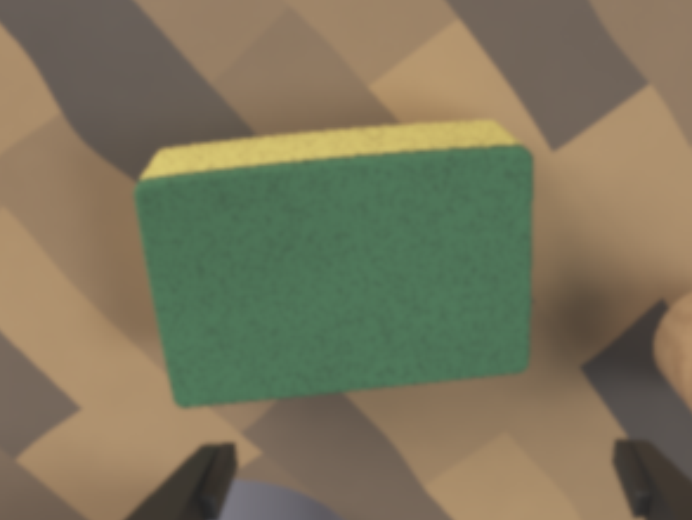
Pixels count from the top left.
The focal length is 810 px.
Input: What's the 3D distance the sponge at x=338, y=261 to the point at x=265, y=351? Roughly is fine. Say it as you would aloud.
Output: one inch
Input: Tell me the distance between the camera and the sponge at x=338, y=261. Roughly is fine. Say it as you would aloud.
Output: seven inches
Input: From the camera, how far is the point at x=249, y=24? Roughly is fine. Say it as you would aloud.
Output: eight inches
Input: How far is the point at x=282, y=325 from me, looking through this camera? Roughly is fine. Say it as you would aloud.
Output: eight inches
